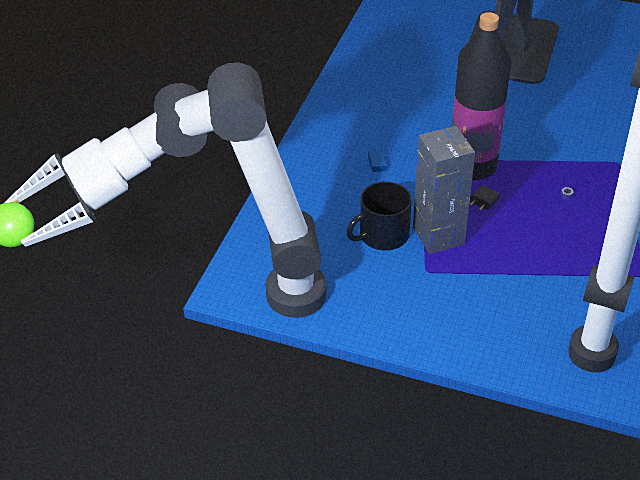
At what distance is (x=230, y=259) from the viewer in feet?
5.97

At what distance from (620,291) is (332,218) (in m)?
0.55

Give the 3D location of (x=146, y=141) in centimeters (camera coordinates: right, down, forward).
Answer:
(-24.7, -14.0, 155.3)

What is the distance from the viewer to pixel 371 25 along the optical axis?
2298mm

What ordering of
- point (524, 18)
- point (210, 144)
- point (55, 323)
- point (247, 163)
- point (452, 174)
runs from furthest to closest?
point (210, 144) > point (55, 323) > point (524, 18) > point (452, 174) > point (247, 163)

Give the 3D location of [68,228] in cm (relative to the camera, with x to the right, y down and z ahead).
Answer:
(-35.7, -1.6, 154.8)

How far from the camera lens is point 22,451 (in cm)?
252.0

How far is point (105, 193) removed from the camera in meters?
1.55

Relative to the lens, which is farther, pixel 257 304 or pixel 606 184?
pixel 606 184

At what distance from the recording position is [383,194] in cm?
184.8

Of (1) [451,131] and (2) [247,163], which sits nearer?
(2) [247,163]

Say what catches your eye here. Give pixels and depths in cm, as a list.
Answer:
- mug (383, 226): 178.9 cm
- box (443, 189): 172.0 cm

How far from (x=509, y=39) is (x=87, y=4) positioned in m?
2.05

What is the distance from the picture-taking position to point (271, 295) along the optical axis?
1716 mm

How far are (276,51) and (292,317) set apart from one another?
6.726ft

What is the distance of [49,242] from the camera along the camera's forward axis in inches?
118.26

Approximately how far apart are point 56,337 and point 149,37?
1322 mm

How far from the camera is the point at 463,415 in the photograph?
2575 millimetres
